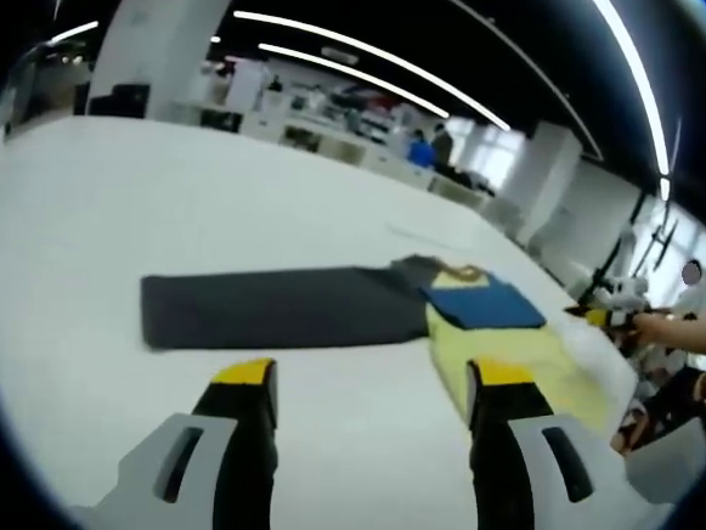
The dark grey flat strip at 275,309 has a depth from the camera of 0.245 meters.
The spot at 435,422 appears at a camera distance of 0.189 meters.
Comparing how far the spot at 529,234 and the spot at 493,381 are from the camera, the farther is the spot at 529,234.
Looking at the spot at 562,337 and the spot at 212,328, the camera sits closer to the spot at 212,328.
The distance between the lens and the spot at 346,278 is 0.333 meters.
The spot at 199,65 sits 1.839 meters from the camera.
